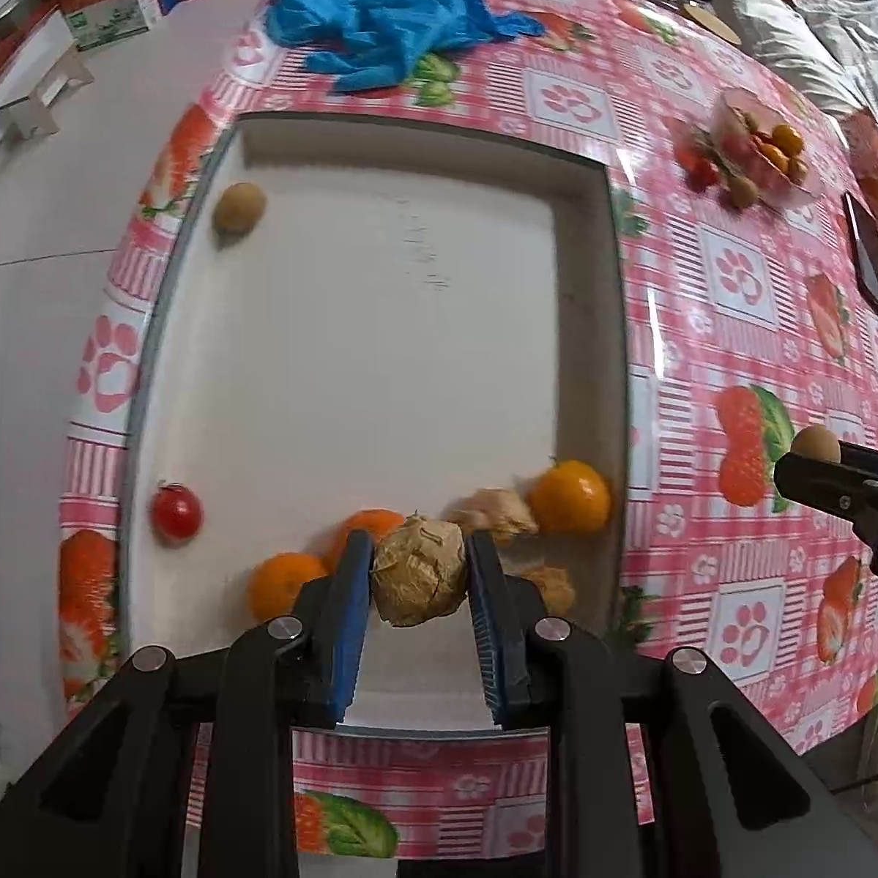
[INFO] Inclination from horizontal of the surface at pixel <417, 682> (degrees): 0°
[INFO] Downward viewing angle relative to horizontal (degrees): 79°
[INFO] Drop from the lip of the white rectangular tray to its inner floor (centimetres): 2.8 centimetres
